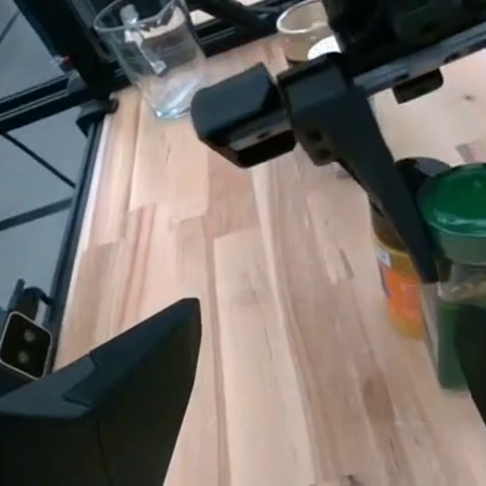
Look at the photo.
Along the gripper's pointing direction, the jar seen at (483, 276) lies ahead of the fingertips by 0.052 meters.
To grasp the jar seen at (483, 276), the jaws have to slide right.
